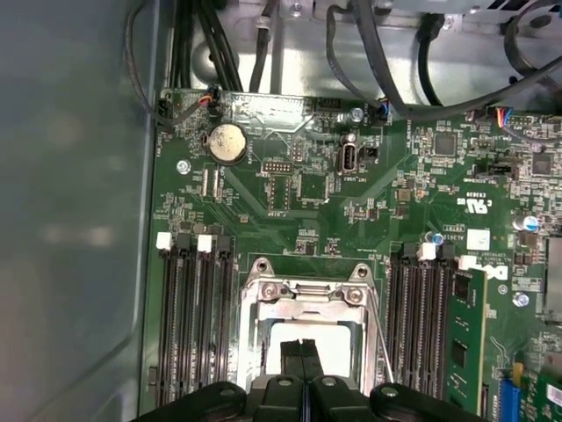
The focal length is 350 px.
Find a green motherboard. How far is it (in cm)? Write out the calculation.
Location: (319, 186)
Endpoints: (149, 252), (547, 260)
Size in pixels = sqrt((547 - 149)^2 + (260 - 252)^2) = 398 px
Actual size ≈ 22.5 cm
Depth = focal length * actual size / size in pixels = 350 * 22.5 / 398 = 19.8 cm
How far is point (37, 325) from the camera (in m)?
0.104
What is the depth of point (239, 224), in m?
0.193
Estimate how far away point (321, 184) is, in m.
0.195
